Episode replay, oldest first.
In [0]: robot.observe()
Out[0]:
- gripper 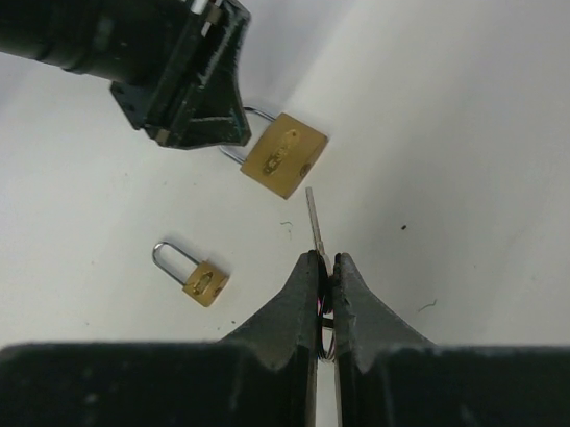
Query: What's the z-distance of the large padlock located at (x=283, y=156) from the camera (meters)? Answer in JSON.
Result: {"answer_m": 0.395}
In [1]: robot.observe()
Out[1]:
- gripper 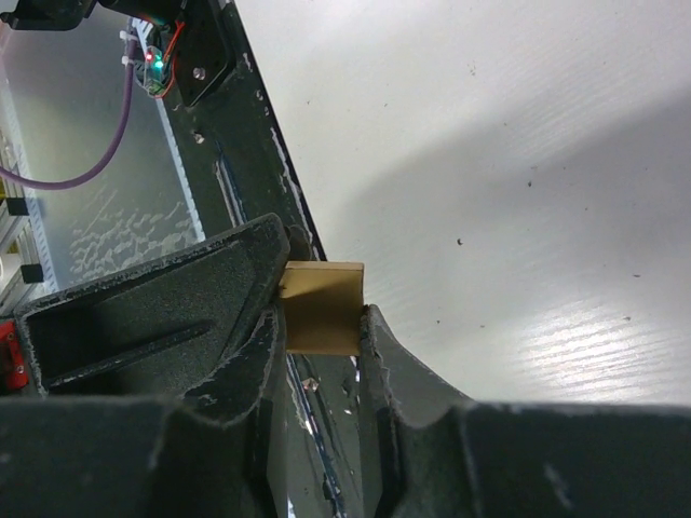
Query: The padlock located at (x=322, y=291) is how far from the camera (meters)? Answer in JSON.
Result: {"answer_m": 0.142}
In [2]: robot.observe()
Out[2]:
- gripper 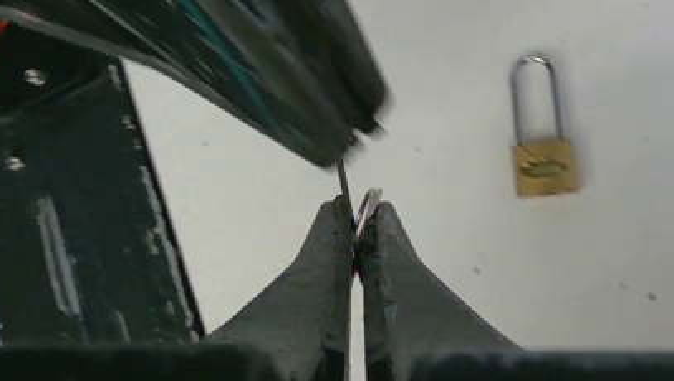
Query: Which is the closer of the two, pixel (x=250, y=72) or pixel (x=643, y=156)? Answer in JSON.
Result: {"answer": "pixel (x=250, y=72)"}
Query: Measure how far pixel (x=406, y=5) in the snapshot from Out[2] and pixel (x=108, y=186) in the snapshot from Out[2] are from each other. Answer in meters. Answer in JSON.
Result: {"answer_m": 0.200}
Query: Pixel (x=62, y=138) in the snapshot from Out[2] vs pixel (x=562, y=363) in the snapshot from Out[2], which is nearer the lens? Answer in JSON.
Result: {"answer": "pixel (x=562, y=363) in the snapshot from Out[2]"}
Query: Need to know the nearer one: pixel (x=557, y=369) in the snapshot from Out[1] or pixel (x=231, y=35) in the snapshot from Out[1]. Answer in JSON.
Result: {"answer": "pixel (x=557, y=369) in the snapshot from Out[1]"}
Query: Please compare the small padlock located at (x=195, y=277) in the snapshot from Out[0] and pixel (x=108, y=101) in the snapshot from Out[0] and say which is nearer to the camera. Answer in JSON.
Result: {"answer": "small padlock located at (x=195, y=277) in the snapshot from Out[0]"}
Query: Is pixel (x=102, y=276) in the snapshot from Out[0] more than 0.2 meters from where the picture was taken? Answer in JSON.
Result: {"answer": true}
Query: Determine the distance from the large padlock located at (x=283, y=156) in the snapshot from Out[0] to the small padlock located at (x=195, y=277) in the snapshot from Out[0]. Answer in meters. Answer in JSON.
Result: {"answer_m": 0.127}
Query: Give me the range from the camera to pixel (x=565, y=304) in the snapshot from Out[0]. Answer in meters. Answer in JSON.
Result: {"answer_m": 0.318}
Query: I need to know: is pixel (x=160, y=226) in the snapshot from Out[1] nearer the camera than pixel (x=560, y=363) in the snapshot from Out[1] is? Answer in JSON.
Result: {"answer": false}
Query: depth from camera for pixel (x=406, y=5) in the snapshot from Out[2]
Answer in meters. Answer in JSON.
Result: {"answer_m": 0.391}
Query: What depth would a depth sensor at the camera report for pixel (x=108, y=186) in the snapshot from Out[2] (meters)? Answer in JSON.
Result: {"answer_m": 0.421}
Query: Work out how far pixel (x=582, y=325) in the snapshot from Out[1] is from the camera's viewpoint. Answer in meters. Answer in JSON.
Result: {"answer_m": 0.235}
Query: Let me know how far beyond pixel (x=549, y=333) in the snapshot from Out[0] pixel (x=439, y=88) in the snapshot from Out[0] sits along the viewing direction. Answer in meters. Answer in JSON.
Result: {"answer_m": 0.083}
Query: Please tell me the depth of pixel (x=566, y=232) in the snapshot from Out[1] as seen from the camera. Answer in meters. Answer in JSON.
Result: {"answer_m": 0.237}
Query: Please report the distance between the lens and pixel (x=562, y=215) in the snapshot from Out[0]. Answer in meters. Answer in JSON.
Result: {"answer_m": 0.338}
